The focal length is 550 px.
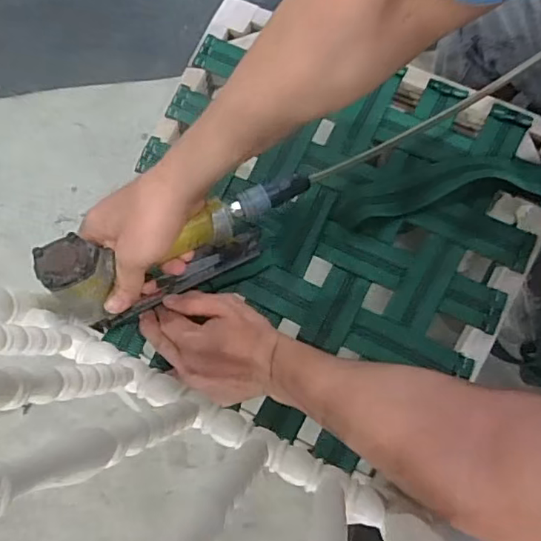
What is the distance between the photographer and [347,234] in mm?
596

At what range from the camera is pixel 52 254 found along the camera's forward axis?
461 millimetres

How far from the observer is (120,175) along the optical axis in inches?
43.68

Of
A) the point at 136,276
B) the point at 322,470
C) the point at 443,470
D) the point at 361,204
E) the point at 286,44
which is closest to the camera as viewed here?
the point at 443,470

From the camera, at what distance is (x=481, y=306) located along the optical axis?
56.5cm

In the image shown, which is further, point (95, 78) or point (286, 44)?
point (95, 78)

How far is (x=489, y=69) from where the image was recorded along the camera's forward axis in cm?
67.8

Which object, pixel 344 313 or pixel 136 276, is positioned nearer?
pixel 136 276

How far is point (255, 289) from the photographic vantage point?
58.9cm

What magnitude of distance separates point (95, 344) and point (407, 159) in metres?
0.383

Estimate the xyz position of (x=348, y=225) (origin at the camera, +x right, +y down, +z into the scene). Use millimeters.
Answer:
(85, -49, 597)

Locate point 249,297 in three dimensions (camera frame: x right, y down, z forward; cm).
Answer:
(-2.3, 2.9, 58.7)

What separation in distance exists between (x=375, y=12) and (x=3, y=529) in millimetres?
955

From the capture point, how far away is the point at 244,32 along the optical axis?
0.681m

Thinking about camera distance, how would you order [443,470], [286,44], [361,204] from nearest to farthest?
[443,470] → [286,44] → [361,204]

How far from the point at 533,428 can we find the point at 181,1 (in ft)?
4.026

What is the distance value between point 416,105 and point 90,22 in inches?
36.27

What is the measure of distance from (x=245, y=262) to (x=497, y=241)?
0.885 feet

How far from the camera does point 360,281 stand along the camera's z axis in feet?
1.906

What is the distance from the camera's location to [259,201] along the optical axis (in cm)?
51.9

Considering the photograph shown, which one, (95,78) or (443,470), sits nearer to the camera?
(443,470)

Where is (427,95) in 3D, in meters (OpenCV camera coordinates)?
(0.183, -0.204, 0.642)

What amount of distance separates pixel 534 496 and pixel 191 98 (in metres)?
0.540
